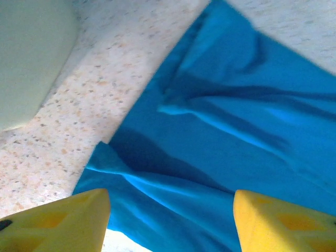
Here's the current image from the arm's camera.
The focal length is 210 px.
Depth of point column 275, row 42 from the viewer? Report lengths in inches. Estimated at 7.7 in.
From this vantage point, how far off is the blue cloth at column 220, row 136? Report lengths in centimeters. Roughly 19.5 cm from the viewpoint.
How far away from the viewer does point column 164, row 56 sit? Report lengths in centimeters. Maybe 18.4 cm.
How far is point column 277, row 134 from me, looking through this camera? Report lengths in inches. It's 7.9 in away.
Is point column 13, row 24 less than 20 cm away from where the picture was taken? Yes.
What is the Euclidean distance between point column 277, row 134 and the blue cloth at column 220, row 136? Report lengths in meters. Looks like 0.059 m.
